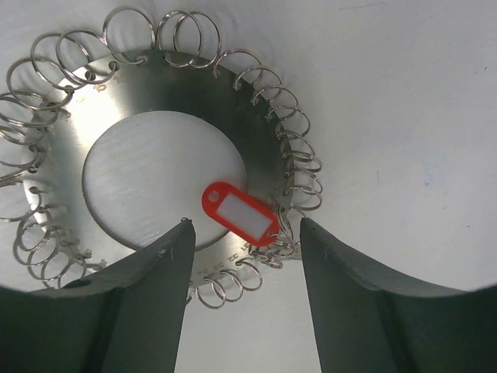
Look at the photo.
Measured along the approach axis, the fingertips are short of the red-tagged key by 2.0 centimeters.
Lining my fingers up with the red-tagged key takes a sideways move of 0.9 centimeters left.
